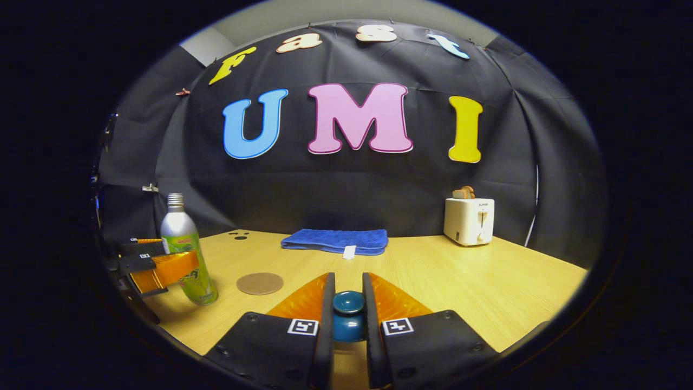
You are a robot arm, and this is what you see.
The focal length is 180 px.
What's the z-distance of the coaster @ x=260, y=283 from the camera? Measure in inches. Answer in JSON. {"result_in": 11.1}
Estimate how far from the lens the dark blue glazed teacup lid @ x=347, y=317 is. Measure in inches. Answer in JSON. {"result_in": 3.5}
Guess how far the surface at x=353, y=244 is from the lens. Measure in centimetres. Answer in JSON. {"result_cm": 54.7}
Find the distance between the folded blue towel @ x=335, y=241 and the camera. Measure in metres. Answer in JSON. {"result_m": 0.580}
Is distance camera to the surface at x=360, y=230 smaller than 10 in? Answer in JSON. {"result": false}
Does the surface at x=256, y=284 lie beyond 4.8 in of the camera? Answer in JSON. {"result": true}
